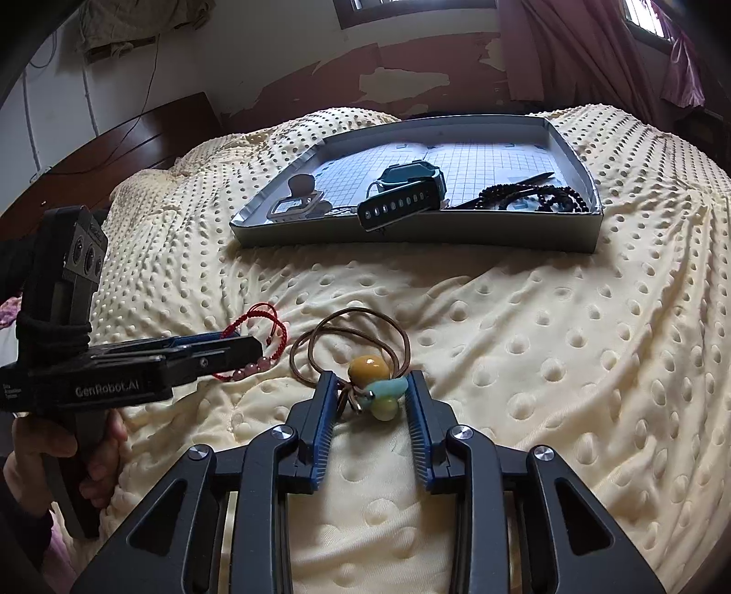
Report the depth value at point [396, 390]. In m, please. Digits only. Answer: 0.105
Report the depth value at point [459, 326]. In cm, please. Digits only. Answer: 13.7
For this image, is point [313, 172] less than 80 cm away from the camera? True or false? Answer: true
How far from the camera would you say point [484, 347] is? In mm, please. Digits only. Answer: 120
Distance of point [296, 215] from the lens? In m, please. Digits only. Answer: 0.241
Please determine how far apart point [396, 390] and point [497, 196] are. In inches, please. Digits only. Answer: 7.7
